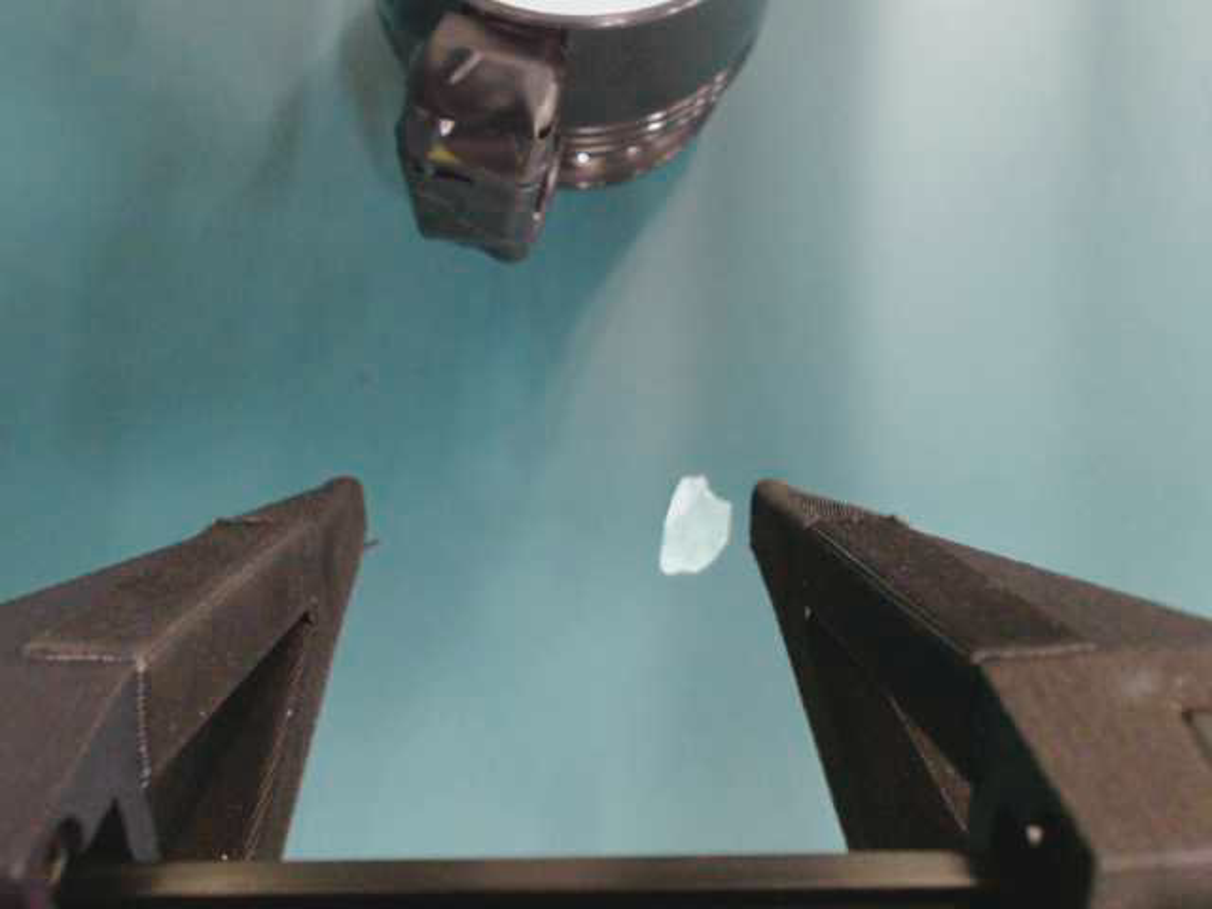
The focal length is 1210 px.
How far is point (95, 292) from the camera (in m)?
0.23
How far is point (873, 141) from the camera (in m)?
0.24
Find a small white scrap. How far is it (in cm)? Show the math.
Location: (695, 521)
Endpoints: (690, 572), (705, 477)
Size in pixels = sqrt((705 - 690)**2 + (572 - 477)**2) = 96 px
Physical size ~ 1.8 cm
Distance from the camera = focal length * physical size / size in pixels = 1210 * 1.8 / 96 = 22.7 cm
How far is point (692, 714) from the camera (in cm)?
21.8
